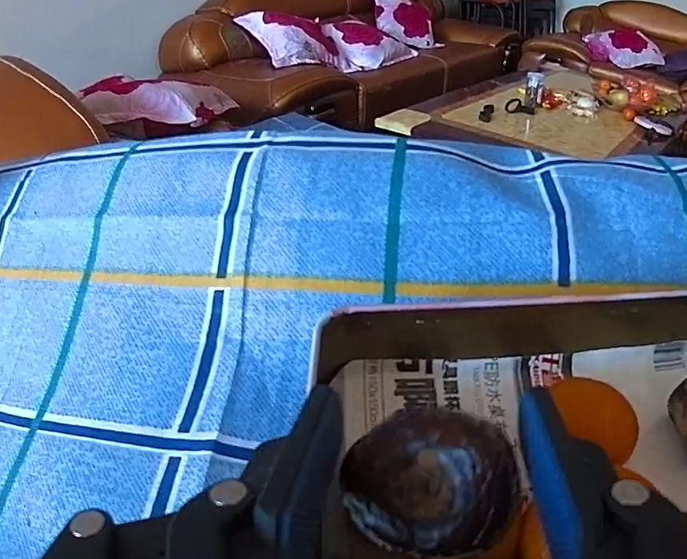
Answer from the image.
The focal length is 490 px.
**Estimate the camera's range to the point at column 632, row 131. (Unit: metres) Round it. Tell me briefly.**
The point at column 632, row 131 is at a depth of 1.3 m.

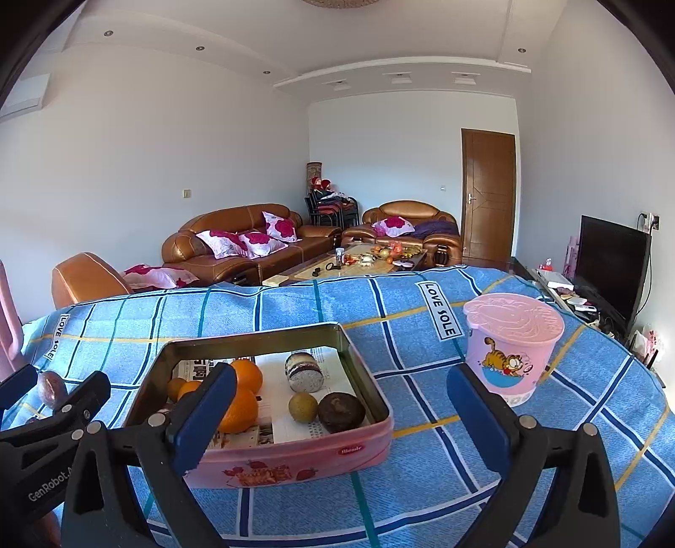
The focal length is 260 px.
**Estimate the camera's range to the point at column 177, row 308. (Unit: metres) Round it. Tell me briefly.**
The point at column 177, row 308 is at a depth of 0.3 m.

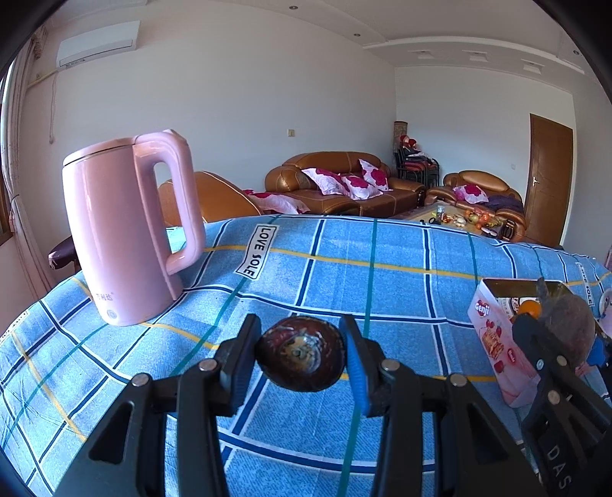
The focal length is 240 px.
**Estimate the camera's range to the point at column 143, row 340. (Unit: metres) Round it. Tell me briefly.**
The point at column 143, row 340 is at a depth of 0.2 m.

